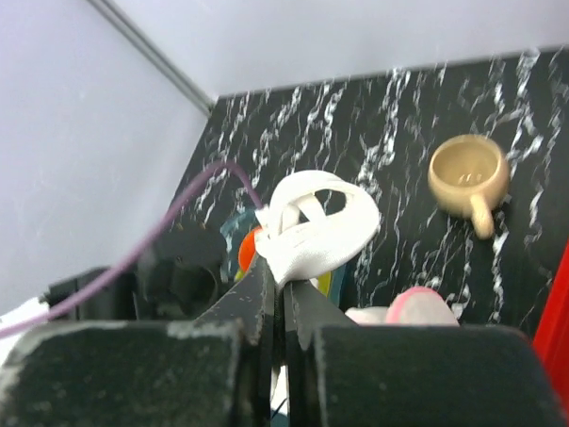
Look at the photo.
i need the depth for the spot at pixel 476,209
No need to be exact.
approximately 0.46 meters
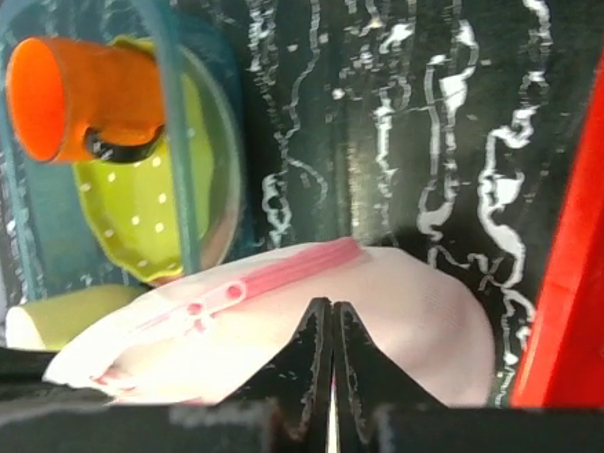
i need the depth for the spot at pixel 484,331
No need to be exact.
approximately 0.28 meters
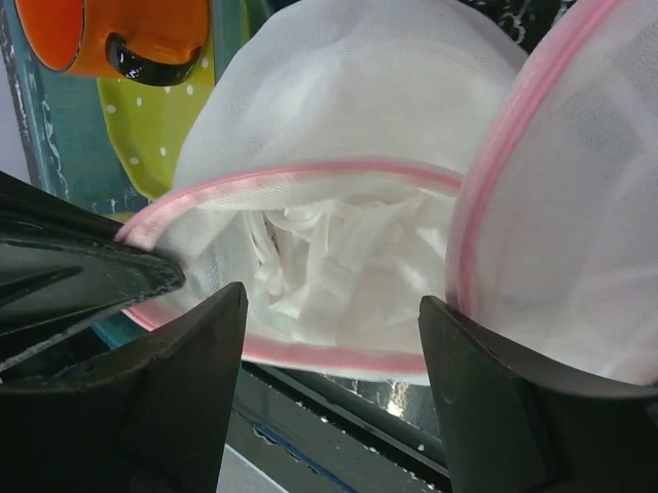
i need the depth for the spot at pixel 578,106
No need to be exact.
approximately 0.11 meters
